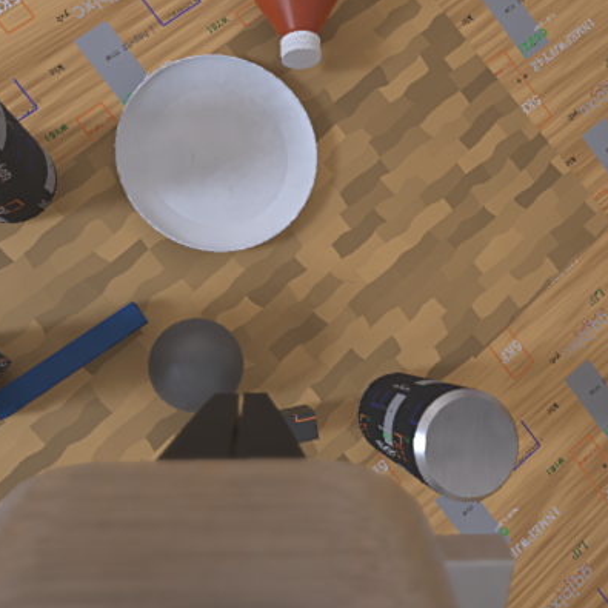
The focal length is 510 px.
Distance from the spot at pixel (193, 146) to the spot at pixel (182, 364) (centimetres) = 18 cm
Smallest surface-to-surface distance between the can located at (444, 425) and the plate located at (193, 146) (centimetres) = 14 cm
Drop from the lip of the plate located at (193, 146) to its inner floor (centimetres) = 1 cm
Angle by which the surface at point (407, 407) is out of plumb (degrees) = 0 deg
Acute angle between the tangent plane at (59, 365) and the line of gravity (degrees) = 90 deg
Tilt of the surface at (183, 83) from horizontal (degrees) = 21 deg
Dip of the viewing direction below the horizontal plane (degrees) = 79 deg
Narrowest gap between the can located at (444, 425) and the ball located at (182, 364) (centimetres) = 10 cm
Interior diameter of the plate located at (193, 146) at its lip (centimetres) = 15 cm
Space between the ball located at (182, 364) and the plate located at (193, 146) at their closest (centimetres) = 5 cm
